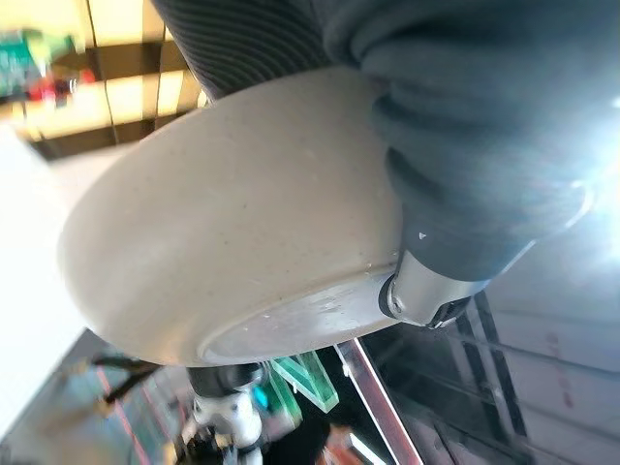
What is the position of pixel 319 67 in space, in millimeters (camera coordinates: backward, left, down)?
(-79, -1, -46)

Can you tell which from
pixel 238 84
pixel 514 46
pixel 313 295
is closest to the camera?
pixel 514 46

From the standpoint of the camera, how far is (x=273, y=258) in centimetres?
10.0

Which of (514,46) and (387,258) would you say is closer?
(514,46)

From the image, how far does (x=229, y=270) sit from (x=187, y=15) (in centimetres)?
7.1

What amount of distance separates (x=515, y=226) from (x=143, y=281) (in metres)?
0.105

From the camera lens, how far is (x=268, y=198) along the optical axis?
0.306ft

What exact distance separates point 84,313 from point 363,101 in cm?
12.1

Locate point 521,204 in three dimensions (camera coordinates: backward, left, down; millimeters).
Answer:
(-62, -42, -9)

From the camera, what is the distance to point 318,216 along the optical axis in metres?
0.094

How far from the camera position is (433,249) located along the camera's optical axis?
0.260 feet

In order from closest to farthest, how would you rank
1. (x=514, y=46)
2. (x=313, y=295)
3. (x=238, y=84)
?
(x=514, y=46) < (x=238, y=84) < (x=313, y=295)

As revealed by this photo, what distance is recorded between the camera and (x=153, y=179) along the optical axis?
91 mm

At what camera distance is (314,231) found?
0.096 meters

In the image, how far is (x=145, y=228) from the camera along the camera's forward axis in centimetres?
9.4

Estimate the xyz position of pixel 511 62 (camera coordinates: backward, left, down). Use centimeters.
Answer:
(-4.5, -2.9, -2.7)

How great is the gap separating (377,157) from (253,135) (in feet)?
0.117

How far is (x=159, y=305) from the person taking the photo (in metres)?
0.106

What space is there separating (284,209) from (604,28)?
7.5 cm

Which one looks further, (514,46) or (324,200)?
(324,200)

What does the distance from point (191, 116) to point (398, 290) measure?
0.085 meters

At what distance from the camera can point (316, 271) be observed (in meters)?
0.101
